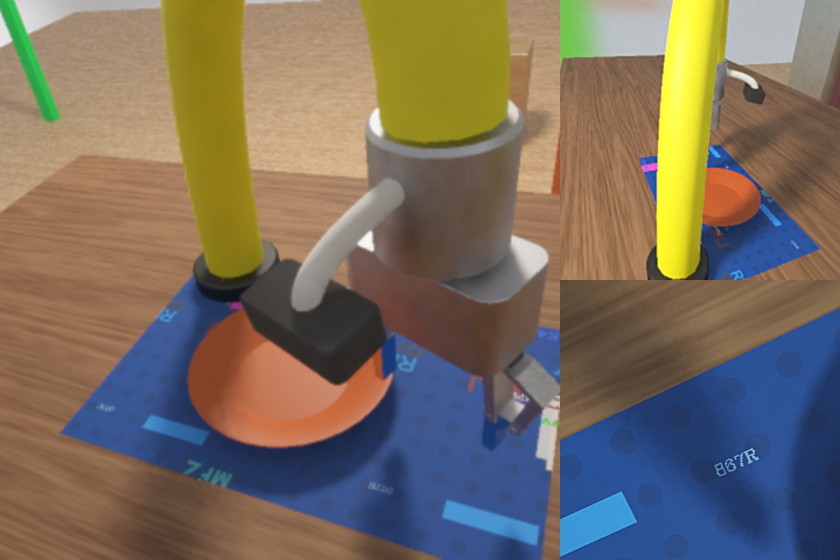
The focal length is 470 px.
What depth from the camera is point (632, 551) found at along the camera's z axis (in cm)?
17.9

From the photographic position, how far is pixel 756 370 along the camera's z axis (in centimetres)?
16.8

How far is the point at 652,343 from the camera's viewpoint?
0.17 metres

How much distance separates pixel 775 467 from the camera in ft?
0.56

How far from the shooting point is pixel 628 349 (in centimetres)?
17.0

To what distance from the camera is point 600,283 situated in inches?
6.62

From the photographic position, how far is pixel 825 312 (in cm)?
16.5
